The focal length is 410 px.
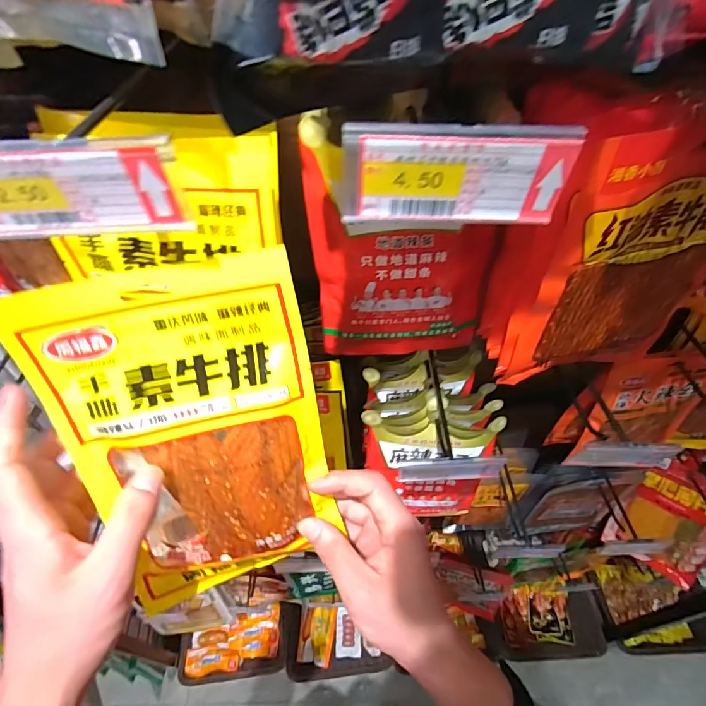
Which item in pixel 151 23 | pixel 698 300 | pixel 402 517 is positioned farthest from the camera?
pixel 698 300

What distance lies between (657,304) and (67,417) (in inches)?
18.86

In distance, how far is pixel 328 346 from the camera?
48.0cm

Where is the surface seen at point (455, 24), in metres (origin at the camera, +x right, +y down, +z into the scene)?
(0.037, -0.119, 0.149)

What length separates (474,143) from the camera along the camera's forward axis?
0.174 metres

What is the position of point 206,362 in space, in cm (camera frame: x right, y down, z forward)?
(-9.2, 0.6, 26.0)

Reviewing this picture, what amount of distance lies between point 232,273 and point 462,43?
0.501 ft

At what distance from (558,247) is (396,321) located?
17.9 cm

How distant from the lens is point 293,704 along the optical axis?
47.63 inches

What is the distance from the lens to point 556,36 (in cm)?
15.4

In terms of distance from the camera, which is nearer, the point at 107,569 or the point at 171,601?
the point at 107,569

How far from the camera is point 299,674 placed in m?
1.136

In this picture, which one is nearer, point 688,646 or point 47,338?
point 47,338

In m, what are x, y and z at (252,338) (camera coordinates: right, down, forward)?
(-0.063, -0.009, 0.258)

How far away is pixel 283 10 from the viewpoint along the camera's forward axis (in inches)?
5.89

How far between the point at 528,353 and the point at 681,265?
13.9cm

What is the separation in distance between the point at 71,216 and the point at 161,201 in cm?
4.6

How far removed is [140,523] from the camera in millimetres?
243

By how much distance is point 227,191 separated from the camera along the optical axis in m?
0.255

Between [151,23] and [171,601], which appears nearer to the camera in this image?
[151,23]

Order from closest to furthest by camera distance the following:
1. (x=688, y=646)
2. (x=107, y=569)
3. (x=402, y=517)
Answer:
(x=107, y=569) → (x=402, y=517) → (x=688, y=646)

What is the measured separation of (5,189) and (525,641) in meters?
1.442

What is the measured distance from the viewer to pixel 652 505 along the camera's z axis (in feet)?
2.657
